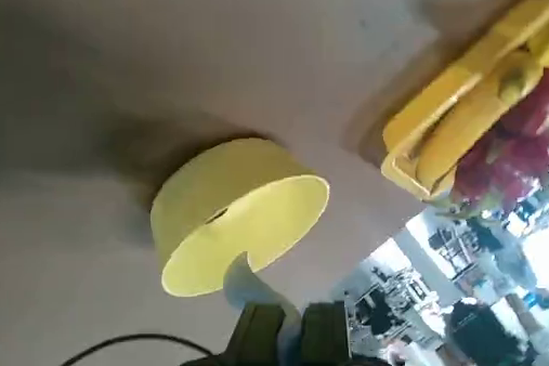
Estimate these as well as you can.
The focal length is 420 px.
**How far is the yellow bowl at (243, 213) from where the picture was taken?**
About 0.319 metres.

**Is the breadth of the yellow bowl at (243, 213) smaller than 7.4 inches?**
Yes

